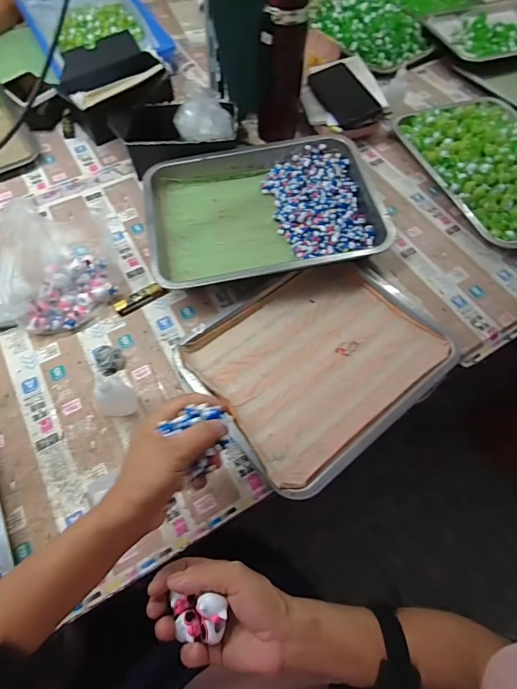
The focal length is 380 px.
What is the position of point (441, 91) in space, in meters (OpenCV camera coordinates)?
(0.368, -0.508, 0.768)

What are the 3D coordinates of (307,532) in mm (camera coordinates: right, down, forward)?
(142, 550, 1115)

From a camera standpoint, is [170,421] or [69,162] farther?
[69,162]

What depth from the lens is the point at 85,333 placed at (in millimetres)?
531

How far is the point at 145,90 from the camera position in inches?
25.41

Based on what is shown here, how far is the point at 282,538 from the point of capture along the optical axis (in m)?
1.101

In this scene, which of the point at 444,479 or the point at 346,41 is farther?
the point at 444,479

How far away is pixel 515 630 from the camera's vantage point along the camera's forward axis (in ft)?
3.151

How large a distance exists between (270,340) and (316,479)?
195mm

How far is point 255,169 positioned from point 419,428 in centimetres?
86.5

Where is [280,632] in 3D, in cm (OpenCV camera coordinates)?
(1.8, 23.4, 30.9)

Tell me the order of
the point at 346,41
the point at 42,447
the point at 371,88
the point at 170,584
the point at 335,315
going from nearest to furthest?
the point at 170,584
the point at 42,447
the point at 335,315
the point at 371,88
the point at 346,41

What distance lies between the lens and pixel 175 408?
0.362m

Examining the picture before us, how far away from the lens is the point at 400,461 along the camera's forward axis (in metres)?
1.135

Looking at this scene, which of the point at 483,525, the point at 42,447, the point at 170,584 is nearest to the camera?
the point at 170,584

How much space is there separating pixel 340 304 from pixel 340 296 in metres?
0.013

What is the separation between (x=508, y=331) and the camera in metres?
0.517

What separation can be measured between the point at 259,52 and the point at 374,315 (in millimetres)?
443

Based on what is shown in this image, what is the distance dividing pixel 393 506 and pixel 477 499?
0.733 ft

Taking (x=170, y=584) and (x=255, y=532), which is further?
(x=255, y=532)

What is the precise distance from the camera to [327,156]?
0.629m

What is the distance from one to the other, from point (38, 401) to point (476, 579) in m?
1.151

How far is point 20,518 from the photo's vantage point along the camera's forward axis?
0.425 meters
